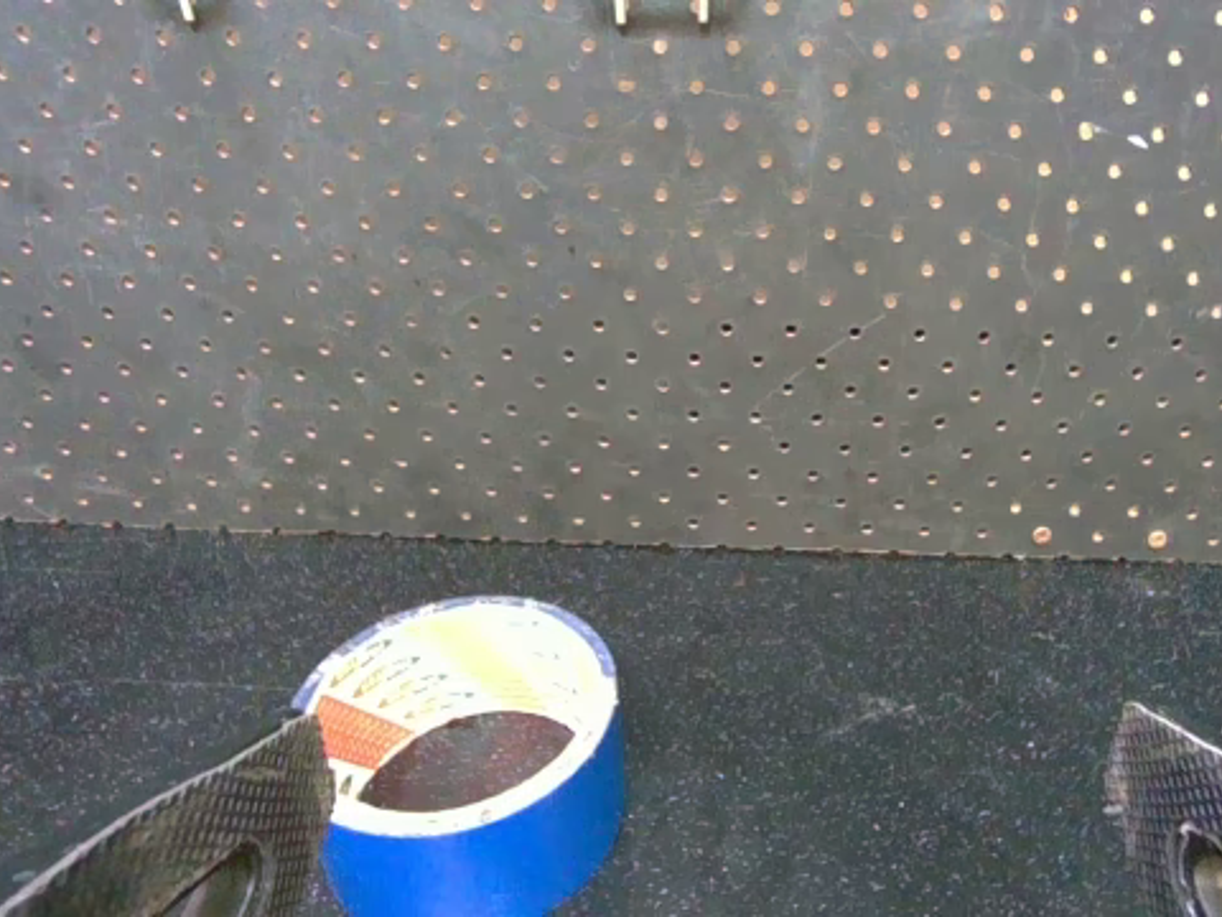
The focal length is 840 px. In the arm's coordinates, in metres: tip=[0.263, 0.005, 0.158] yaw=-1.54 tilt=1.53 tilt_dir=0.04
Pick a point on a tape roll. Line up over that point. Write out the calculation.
Tape roll: pixel (467, 658)
Going straight down, the gripper lands: below the picture
Offset right in the picture ≈ -0.088 m
Offset up in the picture ≈ 0.137 m
Picture right, in the arm's axes = (cos(yaw), sin(yaw)) = (cos(-1.54), sin(-1.54)) = (0.031, -1.000)
Picture up, in the arm's axes = (-sin(yaw), cos(yaw)) = (1.000, 0.031)
Move = offset right * picture right + offset up * picture up = -0.088 * (0.031, -1.000) + 0.137 * (1.000, 0.031) = (0.134, 0.092) m
Target = tip + move = (0.263, 0.005) + (0.134, 0.092) = (0.397, 0.097) m
Distance to move = sqrt(0.134^2 + 0.092^2) = 0.163 m
Lined up to begin with (within 0.02 m)? 0.163 >= 0.02, so no
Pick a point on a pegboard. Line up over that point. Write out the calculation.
Pegboard: pixel (955, 276)
Going straight down, the gripper lands: below the picture
Offset right in the picture ≈ 0.085 m
Offset up in the picture ≈ 0.248 m
Picture right, in the arm's axes = (cos(yaw), sin(yaw)) = (cos(-1.54), sin(-1.54)) = (0.031, -1.000)
Picture up, in the arm's axes = (-sin(yaw), cos(yaw)) = (1.000, 0.031)
Move = offset right * picture right + offset up * picture up = 0.085 * (0.031, -1.000) + 0.248 * (1.000, 0.031) = (0.251, -0.077) m
Target = tip + move = (0.263, 0.005) + (0.251, -0.077) = (0.514, -0.072) m
Distance to move = sqrt(0.251^2 + (-0.077)^2) = 0.263 m
Lined up to begin with (within 0.02 m)? 0.263 >= 0.02, so no
